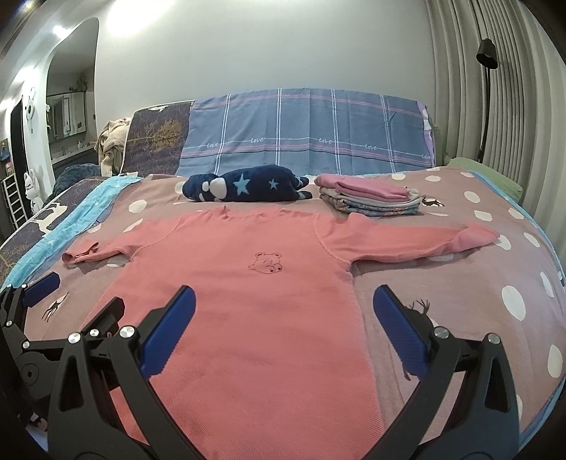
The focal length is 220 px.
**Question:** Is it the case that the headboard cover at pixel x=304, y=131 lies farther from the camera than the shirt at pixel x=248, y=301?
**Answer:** Yes.

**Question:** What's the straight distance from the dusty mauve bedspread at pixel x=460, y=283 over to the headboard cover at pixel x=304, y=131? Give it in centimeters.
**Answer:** 101.1 centimeters.

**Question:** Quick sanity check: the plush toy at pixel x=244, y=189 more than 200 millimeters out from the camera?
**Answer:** Yes.

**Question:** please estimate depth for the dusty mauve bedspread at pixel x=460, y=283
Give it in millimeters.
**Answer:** 240 millimeters.

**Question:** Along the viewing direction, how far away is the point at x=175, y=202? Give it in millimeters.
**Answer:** 666 millimeters.

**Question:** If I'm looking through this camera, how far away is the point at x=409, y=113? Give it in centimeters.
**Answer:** 103.9 centimeters.

